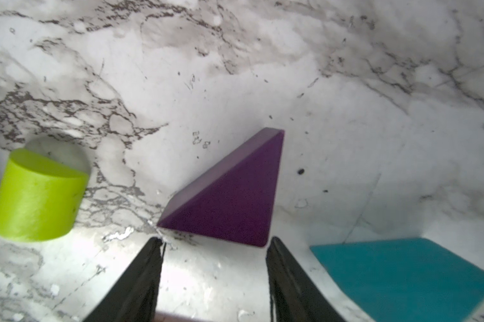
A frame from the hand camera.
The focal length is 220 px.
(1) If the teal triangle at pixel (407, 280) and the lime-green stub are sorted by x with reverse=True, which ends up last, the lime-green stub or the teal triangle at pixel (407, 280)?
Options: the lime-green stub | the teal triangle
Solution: the lime-green stub
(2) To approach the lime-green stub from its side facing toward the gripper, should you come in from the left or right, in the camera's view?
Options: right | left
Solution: right
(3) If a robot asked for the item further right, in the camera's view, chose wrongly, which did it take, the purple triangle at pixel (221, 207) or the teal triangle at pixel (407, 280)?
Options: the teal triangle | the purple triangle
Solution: the purple triangle
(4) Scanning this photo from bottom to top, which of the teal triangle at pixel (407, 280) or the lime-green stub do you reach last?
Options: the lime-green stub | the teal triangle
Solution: the lime-green stub
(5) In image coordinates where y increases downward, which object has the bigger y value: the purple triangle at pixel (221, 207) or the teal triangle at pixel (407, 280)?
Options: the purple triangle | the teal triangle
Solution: the teal triangle
